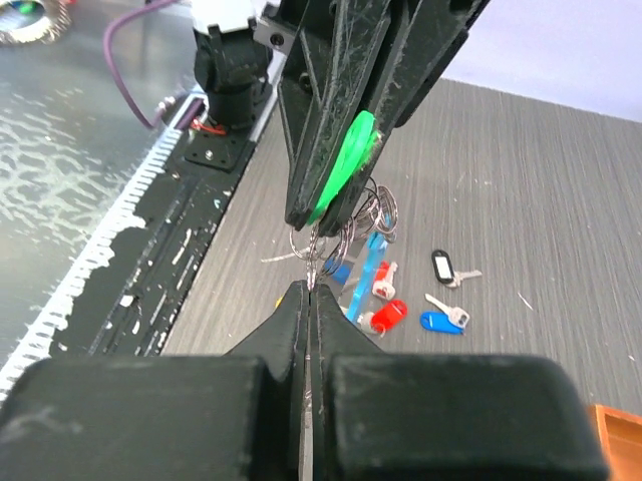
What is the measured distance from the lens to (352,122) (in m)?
0.120

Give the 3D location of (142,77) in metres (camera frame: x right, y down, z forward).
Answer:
(-0.272, -0.264, 0.615)

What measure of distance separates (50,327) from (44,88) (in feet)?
1.290

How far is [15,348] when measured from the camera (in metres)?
0.371

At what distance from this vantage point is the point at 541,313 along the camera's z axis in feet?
1.487

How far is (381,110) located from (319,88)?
28 millimetres

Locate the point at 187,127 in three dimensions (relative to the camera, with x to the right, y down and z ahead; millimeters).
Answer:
(-184, -168, 562)

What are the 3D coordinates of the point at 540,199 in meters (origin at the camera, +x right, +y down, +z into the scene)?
(0.319, -0.064, 0.557)

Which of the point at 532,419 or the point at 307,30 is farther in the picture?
the point at 307,30

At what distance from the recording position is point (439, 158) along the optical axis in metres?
0.583

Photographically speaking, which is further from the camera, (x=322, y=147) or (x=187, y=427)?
(x=322, y=147)

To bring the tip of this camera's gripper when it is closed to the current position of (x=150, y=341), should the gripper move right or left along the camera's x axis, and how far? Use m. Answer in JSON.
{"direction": "left", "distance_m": 0.162}

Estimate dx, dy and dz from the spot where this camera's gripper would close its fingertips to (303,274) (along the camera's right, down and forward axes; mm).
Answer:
(-12, 15, 302)

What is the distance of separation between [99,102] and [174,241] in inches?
11.03

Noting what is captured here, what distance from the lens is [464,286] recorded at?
0.464 meters

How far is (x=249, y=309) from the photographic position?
0.420m

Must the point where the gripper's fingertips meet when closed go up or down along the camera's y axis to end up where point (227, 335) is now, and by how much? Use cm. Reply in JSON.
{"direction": "down", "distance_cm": 7.4}

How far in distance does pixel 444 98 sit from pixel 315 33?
0.592 meters

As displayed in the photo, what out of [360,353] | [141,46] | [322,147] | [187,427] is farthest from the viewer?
[141,46]

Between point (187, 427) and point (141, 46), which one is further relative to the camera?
point (141, 46)

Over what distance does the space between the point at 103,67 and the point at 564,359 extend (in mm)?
755

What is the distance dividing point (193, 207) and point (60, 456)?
0.479 metres

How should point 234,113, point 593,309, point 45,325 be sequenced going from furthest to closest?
point 234,113
point 593,309
point 45,325

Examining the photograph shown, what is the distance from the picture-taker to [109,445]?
0.030 meters

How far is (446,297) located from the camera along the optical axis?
45.2 cm

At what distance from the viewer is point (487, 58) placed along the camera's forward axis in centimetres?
71.8

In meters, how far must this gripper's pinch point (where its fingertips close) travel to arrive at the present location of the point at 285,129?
0.064
